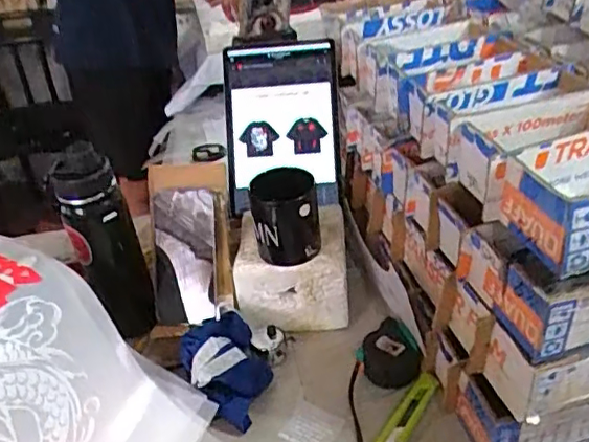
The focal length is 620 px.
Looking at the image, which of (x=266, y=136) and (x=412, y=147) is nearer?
(x=412, y=147)

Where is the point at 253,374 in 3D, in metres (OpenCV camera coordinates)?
(-0.047, 0.177, 0.714)

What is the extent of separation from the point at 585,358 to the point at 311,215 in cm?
33.1

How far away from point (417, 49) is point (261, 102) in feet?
0.788

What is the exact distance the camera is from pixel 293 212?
28.94 inches

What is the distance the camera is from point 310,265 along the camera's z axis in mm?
771

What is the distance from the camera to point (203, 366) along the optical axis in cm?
71.8

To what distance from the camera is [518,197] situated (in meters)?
0.540

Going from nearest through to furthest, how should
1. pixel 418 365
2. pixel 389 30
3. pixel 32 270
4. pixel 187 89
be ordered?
1. pixel 32 270
2. pixel 418 365
3. pixel 389 30
4. pixel 187 89

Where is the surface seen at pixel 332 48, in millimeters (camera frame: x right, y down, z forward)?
(54, -247, 890)

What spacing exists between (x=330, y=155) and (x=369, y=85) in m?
0.127

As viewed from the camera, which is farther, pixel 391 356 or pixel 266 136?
pixel 266 136

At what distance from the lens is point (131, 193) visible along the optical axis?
1658mm

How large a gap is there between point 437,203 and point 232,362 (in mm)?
294

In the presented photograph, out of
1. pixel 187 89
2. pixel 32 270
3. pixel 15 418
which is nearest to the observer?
pixel 15 418

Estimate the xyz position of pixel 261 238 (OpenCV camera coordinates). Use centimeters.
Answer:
(-4.1, 2.1, 76.7)

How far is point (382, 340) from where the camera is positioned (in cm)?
74.5

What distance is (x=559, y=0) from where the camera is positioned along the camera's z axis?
80.4 cm

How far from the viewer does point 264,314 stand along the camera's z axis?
82.0 centimetres

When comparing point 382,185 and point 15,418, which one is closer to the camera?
point 15,418

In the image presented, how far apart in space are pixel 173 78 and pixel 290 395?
119.9 centimetres

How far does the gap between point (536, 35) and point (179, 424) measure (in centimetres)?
63.4

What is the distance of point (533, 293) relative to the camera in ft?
1.744
